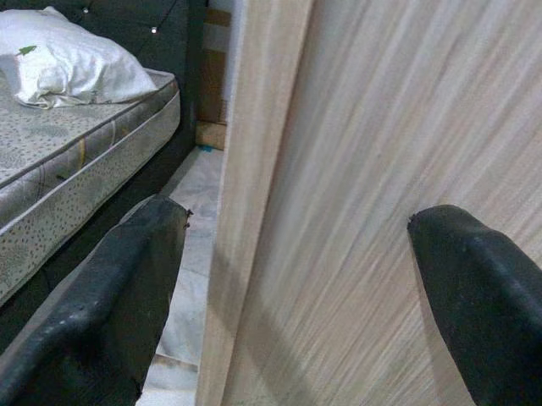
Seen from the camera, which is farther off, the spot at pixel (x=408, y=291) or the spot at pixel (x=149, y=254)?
spot at pixel (x=408, y=291)
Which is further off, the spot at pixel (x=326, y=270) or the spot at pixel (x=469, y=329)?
spot at pixel (x=326, y=270)
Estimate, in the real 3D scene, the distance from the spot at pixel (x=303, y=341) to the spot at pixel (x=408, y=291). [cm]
4.6
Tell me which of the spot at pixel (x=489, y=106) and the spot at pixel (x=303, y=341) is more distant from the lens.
spot at pixel (x=303, y=341)
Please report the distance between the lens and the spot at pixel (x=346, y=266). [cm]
11.2
